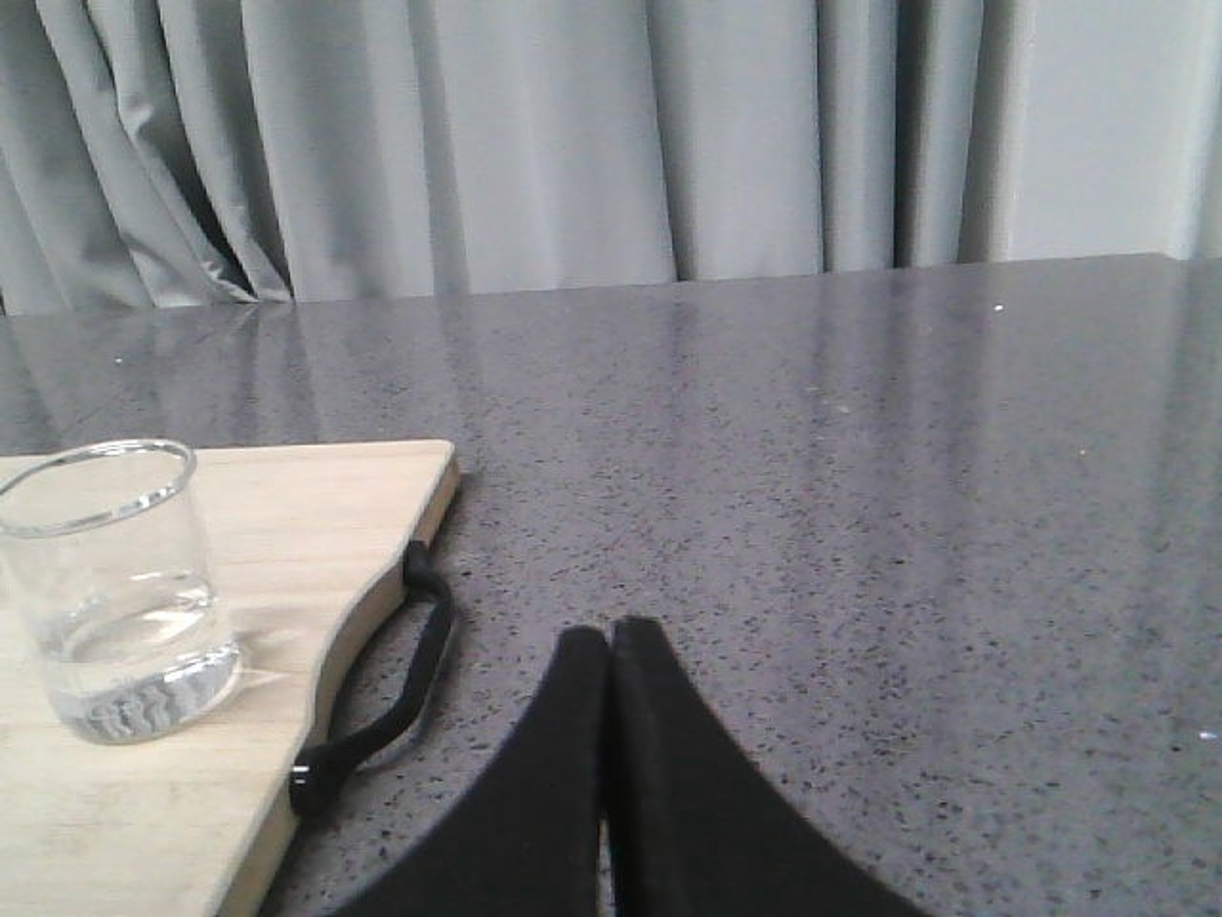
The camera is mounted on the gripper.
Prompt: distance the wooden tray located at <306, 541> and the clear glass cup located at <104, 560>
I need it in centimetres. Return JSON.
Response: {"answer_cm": 10.2}

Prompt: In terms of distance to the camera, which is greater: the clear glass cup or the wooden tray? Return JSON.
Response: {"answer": "wooden tray"}

